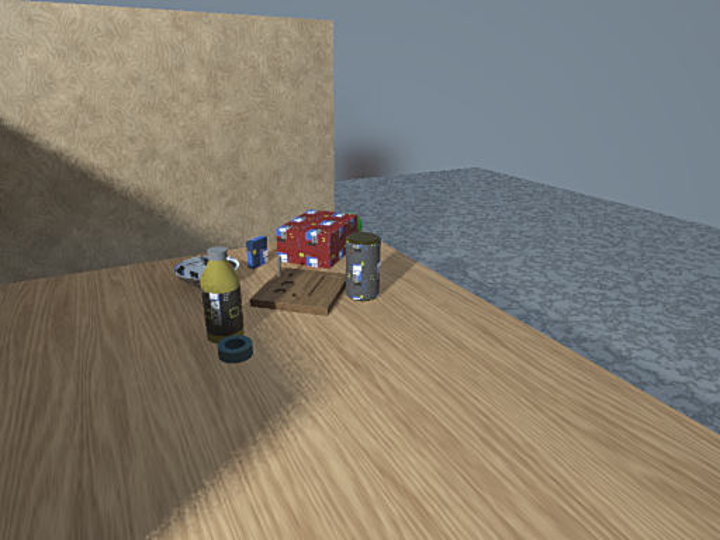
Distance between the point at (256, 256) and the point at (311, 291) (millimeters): 204 mm
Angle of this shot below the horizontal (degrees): 22°
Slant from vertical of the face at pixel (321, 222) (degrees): 90°
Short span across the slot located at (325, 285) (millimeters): 38 mm
